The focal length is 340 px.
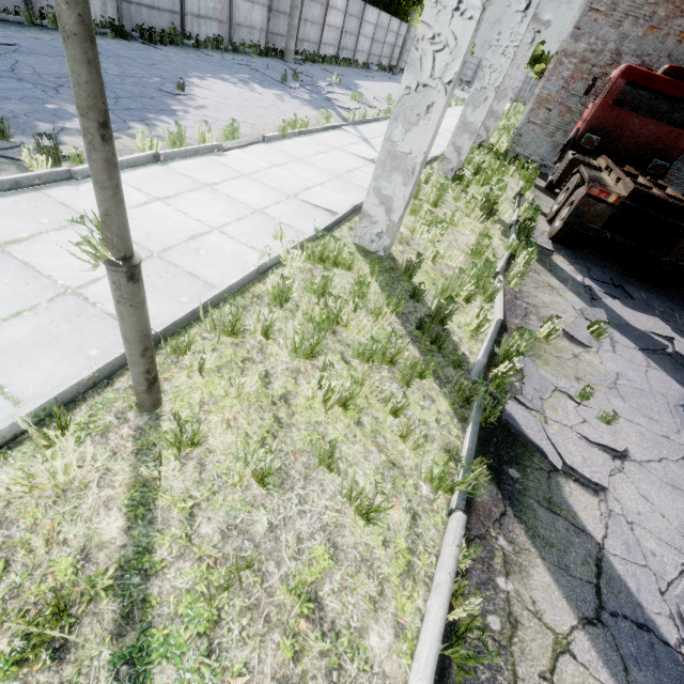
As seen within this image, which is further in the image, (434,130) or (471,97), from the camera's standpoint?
(471,97)

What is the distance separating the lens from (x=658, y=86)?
32.1 ft

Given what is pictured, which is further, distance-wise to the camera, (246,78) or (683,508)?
(246,78)

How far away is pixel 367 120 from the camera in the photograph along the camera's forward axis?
41.4 ft

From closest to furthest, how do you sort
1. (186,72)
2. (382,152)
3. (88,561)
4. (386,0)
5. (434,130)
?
(88,561) < (434,130) < (382,152) < (186,72) < (386,0)

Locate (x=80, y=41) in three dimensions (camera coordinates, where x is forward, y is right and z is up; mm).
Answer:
(1187, -907, 1044)

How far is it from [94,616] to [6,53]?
38.3 feet

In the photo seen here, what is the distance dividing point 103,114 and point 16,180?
13.9ft

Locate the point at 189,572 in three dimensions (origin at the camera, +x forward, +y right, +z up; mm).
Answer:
(2006, -893, -1351)

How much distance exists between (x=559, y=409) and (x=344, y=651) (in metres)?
3.32

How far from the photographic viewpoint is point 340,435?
2.93 meters

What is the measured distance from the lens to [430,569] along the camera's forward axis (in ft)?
7.73

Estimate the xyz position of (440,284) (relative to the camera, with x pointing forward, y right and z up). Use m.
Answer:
(5.30, 1.53, 0.89)

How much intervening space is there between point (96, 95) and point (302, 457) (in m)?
2.40

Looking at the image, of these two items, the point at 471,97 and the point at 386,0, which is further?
the point at 386,0

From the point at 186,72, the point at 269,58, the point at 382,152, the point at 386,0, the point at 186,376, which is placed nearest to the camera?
the point at 186,376

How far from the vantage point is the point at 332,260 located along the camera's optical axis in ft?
15.5

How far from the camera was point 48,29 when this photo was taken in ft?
33.7

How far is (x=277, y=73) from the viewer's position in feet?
50.4

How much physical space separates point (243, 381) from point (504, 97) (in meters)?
16.6

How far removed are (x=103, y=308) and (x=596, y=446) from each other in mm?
5202

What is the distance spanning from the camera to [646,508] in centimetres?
323

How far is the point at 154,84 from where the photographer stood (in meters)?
8.99
